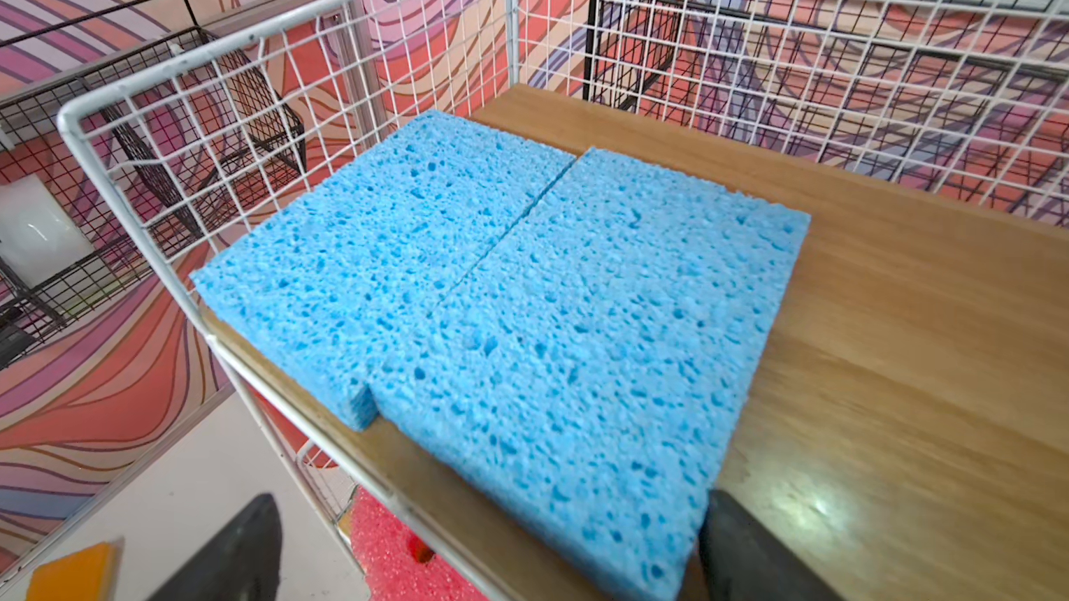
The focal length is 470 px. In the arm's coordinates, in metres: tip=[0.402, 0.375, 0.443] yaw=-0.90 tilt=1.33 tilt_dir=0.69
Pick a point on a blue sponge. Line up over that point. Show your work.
Blue sponge: at (572, 378)
Spot straight below the gripper: (481, 537)
Offset right in the picture ≈ 0.023 m
Offset up in the picture ≈ 0.026 m
Picture right, in the arm's axes = (cos(yaw), sin(yaw)) = (cos(-0.90), sin(-0.90)) = (0.622, -0.783)
Picture up, in the arm's axes = (-sin(yaw), cos(yaw)) = (0.783, 0.622)
Move = offset right × picture right + offset up × picture up = 0.023 × (0.622, -0.783) + 0.026 × (0.783, 0.622) = (0.035, -0.002) m
New position = tip + move = (0.402, 0.375) + (0.035, -0.002) = (0.437, 0.373) m
Distance to move = √(0.035² + (-0.002)²) = 0.035 m
Lined up before the move (within 0.02 m)? 0.035 ≥ 0.02, so no
